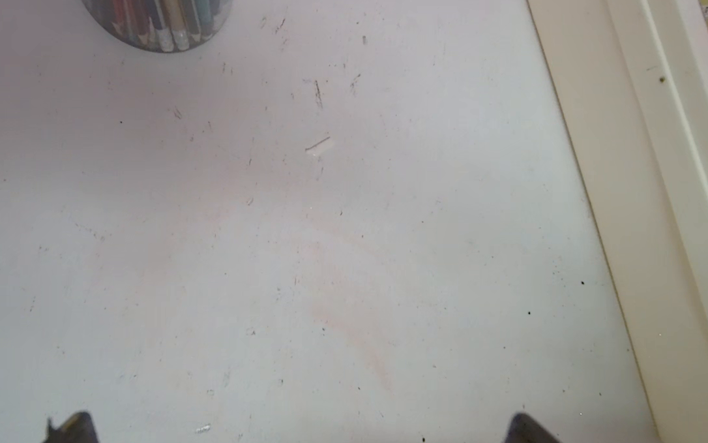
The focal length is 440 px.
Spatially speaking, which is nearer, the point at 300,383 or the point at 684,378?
the point at 300,383

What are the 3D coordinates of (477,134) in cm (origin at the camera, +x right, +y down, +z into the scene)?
(8.3, -5.8, 31.6)

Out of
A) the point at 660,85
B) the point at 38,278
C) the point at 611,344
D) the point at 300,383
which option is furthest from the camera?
the point at 611,344

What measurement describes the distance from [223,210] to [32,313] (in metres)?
0.098

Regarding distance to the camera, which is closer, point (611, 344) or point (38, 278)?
point (38, 278)

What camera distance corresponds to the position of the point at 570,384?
321 millimetres

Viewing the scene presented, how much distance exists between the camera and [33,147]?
7.35 inches

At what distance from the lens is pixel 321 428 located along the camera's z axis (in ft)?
0.777

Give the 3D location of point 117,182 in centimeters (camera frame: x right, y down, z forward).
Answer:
(-11.9, -1.8, 20.3)

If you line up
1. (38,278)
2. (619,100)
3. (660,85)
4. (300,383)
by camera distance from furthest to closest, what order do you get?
(619,100) > (660,85) > (300,383) > (38,278)

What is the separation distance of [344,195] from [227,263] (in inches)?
3.11

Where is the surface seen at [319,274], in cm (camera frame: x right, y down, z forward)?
(-2.1, 2.7, 24.7)

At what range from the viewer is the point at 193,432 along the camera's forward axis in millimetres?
207

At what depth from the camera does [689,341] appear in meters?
0.318

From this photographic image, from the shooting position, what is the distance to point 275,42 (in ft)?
0.831

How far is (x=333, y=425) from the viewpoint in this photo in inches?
9.45

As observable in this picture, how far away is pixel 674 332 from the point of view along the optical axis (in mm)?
324

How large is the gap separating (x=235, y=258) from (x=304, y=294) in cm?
4.3

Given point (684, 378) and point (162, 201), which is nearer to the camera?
point (162, 201)

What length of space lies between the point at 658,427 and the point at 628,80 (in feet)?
0.742

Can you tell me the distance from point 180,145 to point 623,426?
341 millimetres

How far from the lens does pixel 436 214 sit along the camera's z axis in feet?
0.953

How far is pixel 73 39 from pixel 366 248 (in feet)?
0.626
